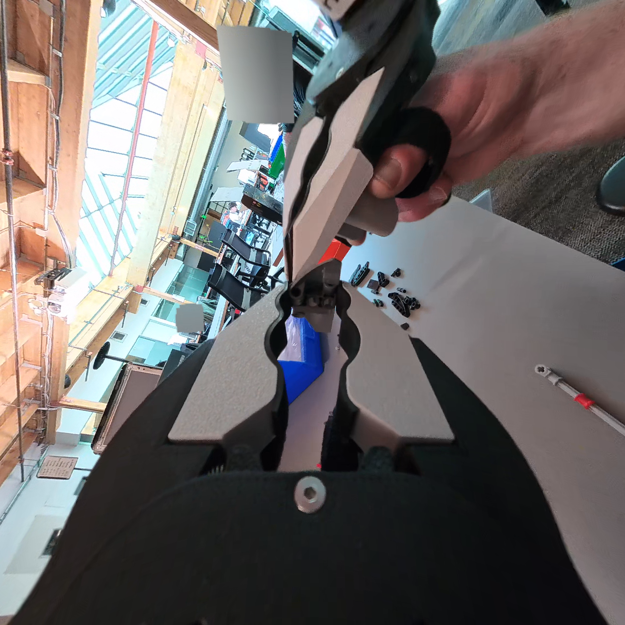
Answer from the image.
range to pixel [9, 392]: 4646 millimeters.
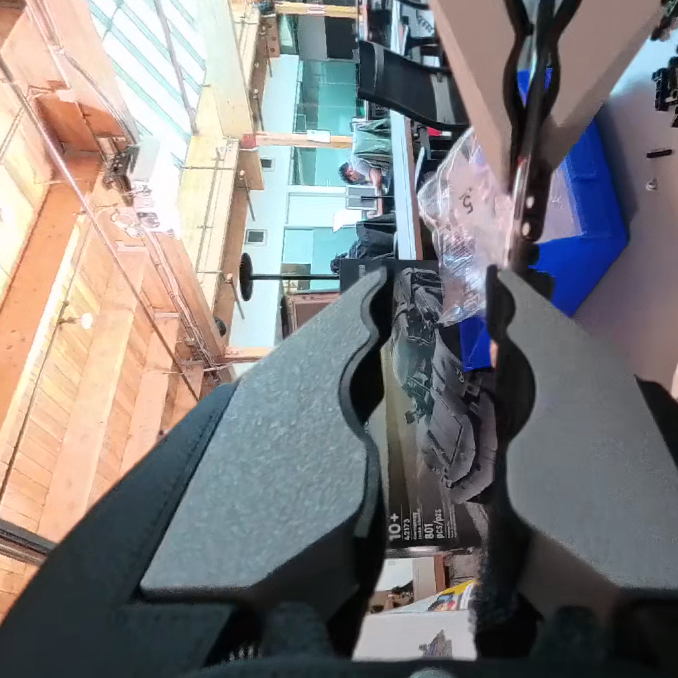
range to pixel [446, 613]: 431 millimeters.
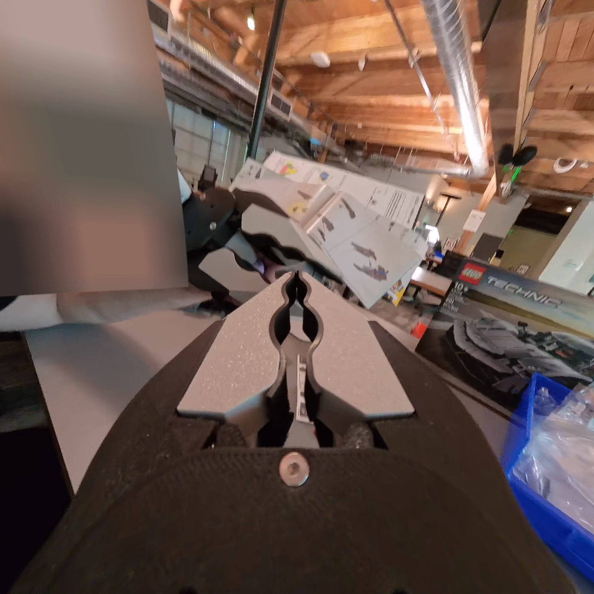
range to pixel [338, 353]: 80 millimeters.
